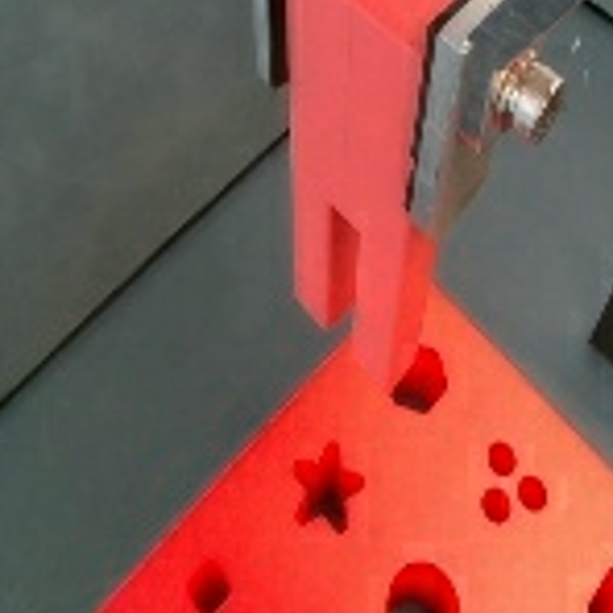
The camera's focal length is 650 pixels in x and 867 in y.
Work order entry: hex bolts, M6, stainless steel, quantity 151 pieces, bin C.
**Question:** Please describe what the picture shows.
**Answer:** A gripper holds a notched red piece above a red board with holes of various shapes, set against dark grey surfaces.

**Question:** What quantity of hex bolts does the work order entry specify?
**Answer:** 151 pieces

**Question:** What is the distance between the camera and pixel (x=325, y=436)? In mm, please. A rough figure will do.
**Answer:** Roughly 355 mm.

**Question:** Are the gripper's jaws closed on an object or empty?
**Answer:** The jaws are closed on a red object with a notch in its lower end.

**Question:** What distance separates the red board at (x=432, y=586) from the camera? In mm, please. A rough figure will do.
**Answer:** That's 337 mm.

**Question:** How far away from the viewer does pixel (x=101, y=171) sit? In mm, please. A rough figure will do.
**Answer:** Pixel (x=101, y=171) sits about 440 mm away.

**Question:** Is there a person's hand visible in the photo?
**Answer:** No, no person's hand is visible in the photo.

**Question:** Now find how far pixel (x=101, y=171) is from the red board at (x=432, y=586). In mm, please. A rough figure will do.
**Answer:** approx 288 mm

